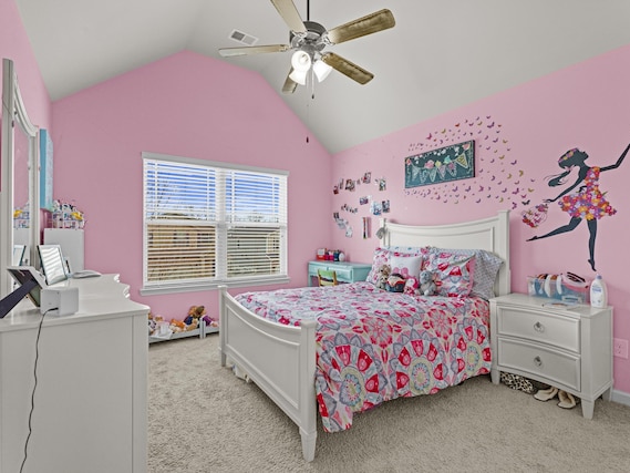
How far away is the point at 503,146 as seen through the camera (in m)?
2.96

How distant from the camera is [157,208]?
366 centimetres

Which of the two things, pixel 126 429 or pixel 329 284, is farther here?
pixel 329 284

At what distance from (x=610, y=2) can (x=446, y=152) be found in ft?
4.97

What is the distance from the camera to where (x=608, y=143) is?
2378 millimetres

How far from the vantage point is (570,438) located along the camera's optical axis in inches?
75.2

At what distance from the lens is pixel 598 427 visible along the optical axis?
2020 millimetres

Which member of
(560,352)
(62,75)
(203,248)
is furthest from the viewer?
(203,248)

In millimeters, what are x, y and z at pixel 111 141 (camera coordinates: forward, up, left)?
(3320, 980, 2099)

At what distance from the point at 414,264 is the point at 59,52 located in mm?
3272

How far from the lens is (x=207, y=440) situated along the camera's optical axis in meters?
1.88

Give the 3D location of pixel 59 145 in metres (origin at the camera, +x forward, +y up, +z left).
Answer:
(3.07, 0.87, 2.44)

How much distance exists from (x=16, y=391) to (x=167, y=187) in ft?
9.38

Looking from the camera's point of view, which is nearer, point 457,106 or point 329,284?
point 457,106

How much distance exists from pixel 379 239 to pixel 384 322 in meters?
2.13

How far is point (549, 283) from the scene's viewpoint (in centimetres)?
258

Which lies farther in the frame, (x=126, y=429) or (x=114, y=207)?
(x=114, y=207)

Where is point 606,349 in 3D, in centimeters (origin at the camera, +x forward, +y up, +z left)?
(229, -78, -202)

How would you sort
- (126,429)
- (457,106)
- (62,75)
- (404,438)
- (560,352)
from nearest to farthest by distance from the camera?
(126,429)
(404,438)
(560,352)
(62,75)
(457,106)

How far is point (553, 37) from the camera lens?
2.44 meters

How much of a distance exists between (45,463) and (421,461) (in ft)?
5.47

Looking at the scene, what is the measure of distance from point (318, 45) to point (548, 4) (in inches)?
64.2

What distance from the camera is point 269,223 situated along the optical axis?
446 cm
